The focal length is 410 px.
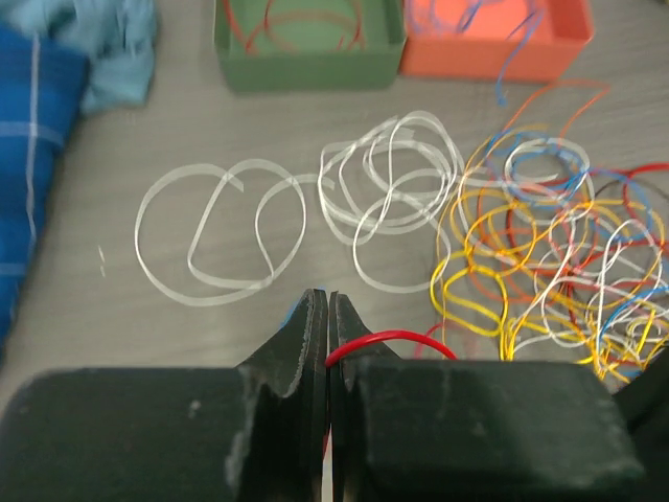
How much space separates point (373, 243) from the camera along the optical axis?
0.391 meters

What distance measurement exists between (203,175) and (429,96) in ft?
0.819

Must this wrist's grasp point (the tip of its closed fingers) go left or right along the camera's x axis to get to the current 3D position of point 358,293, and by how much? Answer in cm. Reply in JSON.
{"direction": "right", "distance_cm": 2.4}

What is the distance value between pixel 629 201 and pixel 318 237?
1.037 feet

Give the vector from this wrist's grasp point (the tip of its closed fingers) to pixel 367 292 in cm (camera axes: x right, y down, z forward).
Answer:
(3.3, 1.8, 22.8)

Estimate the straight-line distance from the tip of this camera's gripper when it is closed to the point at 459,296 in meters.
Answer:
0.259

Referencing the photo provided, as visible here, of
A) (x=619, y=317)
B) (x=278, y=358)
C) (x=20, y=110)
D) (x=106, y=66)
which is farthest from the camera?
(x=106, y=66)

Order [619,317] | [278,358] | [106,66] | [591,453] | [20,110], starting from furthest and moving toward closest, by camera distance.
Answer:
[106,66], [619,317], [20,110], [278,358], [591,453]

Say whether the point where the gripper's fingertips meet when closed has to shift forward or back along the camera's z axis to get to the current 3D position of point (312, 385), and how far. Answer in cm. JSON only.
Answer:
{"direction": "back", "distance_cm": 7.9}

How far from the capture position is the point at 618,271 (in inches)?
15.30

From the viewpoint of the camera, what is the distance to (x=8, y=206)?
341 mm

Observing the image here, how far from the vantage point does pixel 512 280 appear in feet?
1.257

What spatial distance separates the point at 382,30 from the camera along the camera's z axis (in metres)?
0.456

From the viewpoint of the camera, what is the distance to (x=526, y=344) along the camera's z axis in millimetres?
368

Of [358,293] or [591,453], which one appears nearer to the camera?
[591,453]

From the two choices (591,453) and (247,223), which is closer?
(591,453)

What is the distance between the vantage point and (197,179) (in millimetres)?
404

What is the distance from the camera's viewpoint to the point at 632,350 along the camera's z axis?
1.191 feet

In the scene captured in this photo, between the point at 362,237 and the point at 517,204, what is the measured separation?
0.160m

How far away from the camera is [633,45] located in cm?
46.3

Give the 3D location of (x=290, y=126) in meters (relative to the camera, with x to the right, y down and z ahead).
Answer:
(-0.047, -0.131, 0.423)

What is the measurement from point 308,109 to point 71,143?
0.798ft

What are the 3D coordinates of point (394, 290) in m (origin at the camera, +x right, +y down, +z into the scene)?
(0.054, 0.034, 0.379)

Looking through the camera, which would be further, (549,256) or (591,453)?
(549,256)

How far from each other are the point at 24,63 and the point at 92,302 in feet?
0.720

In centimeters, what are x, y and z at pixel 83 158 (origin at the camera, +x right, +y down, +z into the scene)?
(-25.3, -9.5, 40.7)
